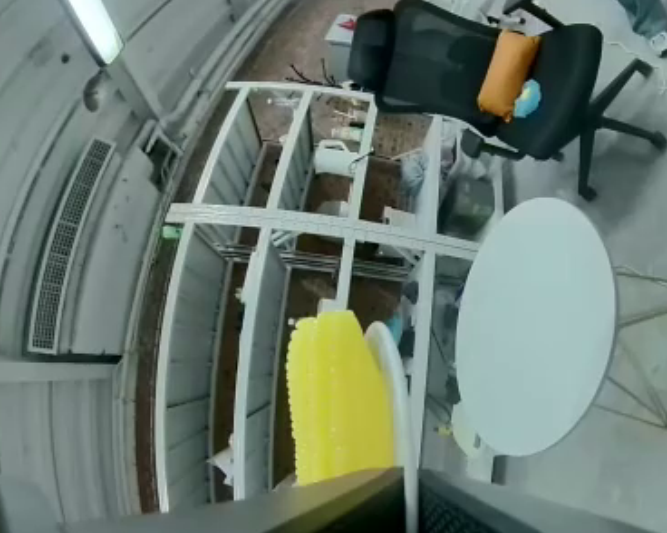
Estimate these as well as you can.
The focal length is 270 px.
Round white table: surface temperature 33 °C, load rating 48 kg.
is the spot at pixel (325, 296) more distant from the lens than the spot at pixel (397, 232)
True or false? true
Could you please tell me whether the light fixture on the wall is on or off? The light fixture appears to be switched on.
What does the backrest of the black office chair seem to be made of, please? Mesh fabric
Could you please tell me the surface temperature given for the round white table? 33 °C
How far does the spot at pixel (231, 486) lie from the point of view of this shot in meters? 1.51 m
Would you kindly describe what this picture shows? A gripper holds a bumpy yellow object near a white-framed shelving unit, with a round white table and a black office chair carrying an orange cushion close by.
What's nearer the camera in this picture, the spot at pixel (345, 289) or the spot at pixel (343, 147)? the spot at pixel (345, 289)
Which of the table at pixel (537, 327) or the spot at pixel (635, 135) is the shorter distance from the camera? the table at pixel (537, 327)
